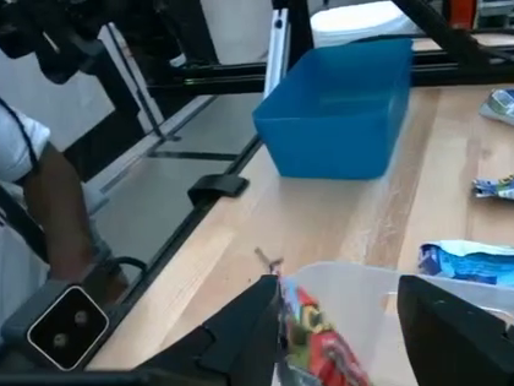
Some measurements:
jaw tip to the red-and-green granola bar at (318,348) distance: 1.9 cm
